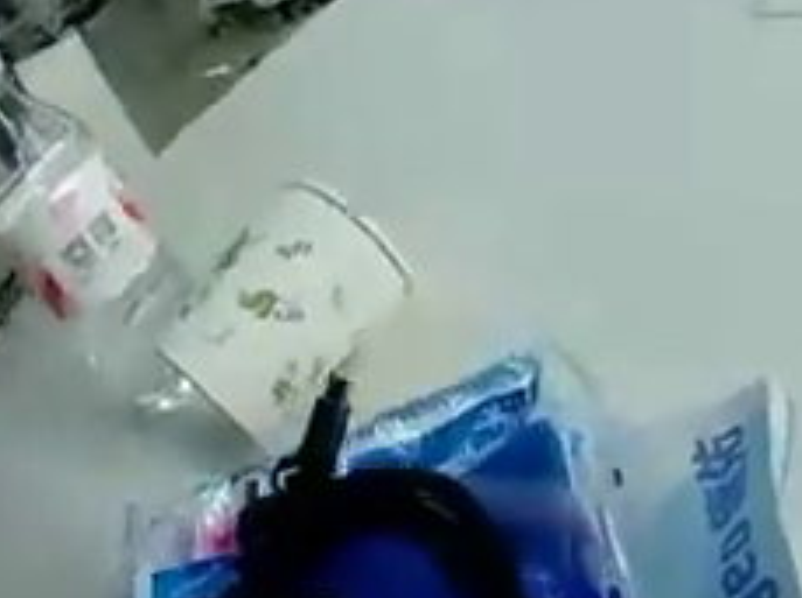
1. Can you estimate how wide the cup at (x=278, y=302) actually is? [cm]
Somewhere near 5.5 centimeters.
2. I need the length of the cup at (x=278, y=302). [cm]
Roughly 8.3 centimeters at its longest.
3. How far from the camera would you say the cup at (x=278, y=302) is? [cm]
23.8 centimeters from the camera.
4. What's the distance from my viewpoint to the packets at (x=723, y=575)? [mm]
Its depth is about 153 millimeters.
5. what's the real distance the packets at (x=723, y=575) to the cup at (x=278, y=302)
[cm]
16.1 centimeters
